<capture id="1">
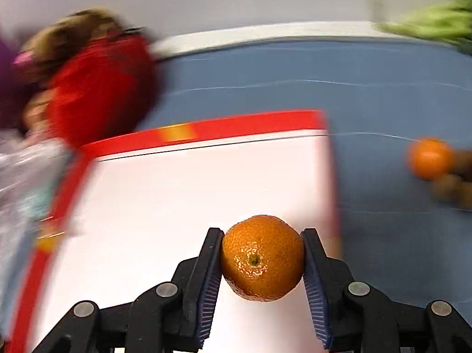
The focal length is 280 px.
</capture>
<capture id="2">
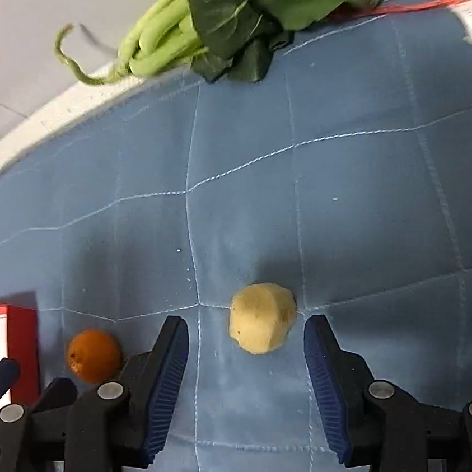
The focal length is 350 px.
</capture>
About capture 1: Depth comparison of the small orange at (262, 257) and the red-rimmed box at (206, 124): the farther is the red-rimmed box.
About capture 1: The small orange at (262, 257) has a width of 3.0 cm.
